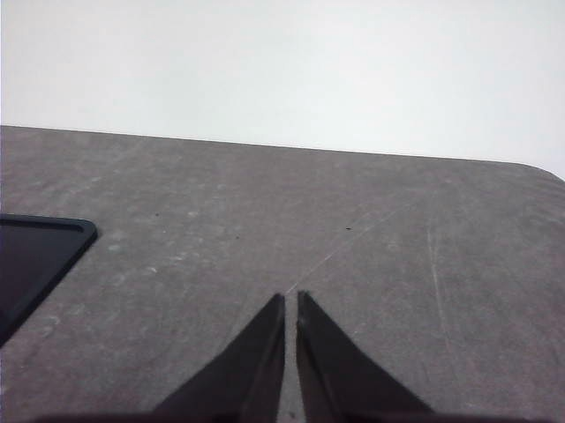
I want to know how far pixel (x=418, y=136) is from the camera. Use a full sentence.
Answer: Pixel (x=418, y=136) has a depth from the camera of 71.4 centimetres.
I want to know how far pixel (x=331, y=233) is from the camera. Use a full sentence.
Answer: Pixel (x=331, y=233) has a depth from the camera of 45.9 centimetres.
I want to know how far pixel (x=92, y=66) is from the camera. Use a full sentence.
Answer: Pixel (x=92, y=66) has a depth from the camera of 67.9 centimetres.
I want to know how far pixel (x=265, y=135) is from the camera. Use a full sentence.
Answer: Pixel (x=265, y=135) has a depth from the camera of 72.3 centimetres.
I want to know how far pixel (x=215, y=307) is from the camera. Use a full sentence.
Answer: Pixel (x=215, y=307) has a depth from the camera of 33.5 centimetres.
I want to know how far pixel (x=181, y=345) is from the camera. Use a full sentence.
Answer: Pixel (x=181, y=345) has a depth from the camera of 29.6 centimetres.
